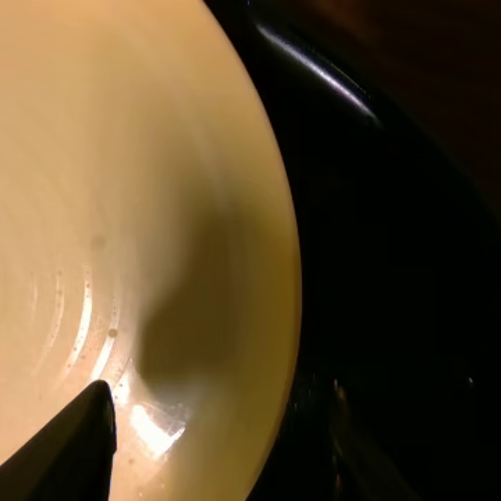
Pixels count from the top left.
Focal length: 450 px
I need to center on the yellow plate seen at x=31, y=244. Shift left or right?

Left

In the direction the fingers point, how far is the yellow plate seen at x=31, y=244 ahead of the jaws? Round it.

About 3 cm

